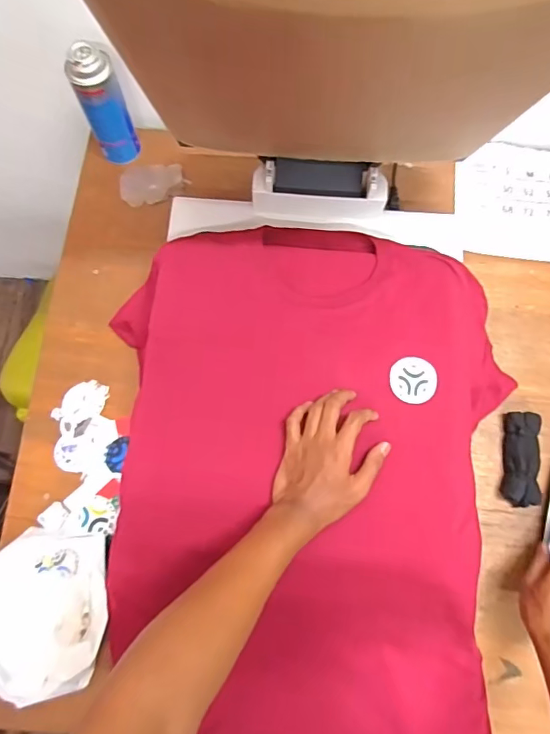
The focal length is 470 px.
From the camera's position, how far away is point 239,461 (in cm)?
58.6

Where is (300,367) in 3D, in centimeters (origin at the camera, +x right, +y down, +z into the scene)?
(3.3, 0.1, 61.6)

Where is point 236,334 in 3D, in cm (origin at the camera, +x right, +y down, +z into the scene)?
(-5.1, -4.2, 62.0)

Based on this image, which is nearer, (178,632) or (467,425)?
(178,632)

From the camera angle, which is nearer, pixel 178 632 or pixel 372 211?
pixel 178 632

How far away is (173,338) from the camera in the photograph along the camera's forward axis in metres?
0.61

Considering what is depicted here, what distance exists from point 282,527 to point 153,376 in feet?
0.84

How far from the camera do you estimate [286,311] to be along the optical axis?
0.62 metres

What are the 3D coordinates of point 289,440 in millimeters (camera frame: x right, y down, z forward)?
(18, 86, 558)

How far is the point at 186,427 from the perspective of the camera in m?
0.59

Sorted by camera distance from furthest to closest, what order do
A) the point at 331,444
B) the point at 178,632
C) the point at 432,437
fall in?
the point at 432,437, the point at 331,444, the point at 178,632

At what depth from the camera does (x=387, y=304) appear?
24.88 inches

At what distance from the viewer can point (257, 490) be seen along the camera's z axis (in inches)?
22.63

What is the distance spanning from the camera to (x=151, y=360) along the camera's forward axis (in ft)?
2.03

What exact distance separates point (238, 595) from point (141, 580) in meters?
0.20

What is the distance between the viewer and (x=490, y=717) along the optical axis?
60.0cm

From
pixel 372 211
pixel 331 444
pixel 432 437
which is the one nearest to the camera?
pixel 331 444

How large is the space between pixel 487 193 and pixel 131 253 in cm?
59.4

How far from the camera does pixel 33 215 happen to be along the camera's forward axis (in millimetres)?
1716

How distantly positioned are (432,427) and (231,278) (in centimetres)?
32.2

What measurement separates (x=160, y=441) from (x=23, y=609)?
28.9cm

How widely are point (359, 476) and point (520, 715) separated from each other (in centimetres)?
38.1
